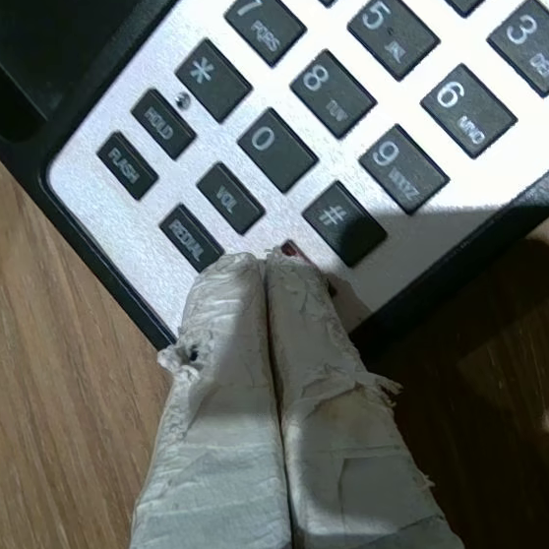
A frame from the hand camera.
[request] The keys at (333, 92), length end to end?
[reply] ~14 mm.
[request] Compute the depth of the keys at (333, 92) in camera coordinates.
[reply] ~122 mm.
